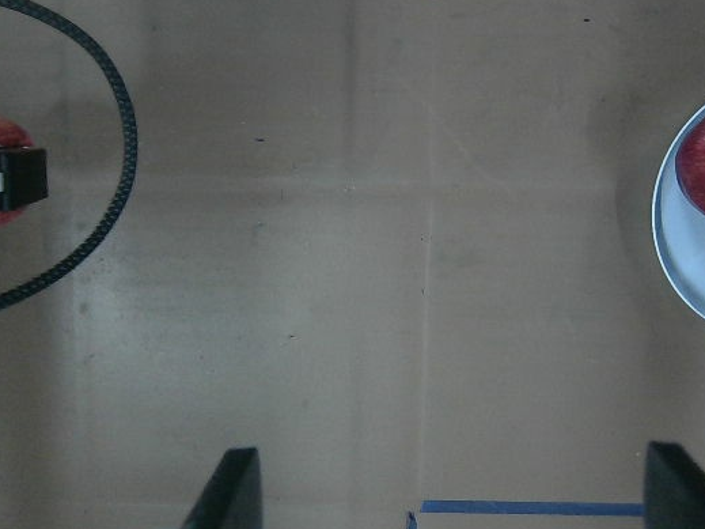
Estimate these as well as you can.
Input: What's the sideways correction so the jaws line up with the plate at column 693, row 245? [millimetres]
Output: 190 mm to the right, roughly.
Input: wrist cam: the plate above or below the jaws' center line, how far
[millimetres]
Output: Around 21 mm up, I think.
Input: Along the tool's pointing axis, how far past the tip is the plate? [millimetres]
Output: Close to 288 mm.
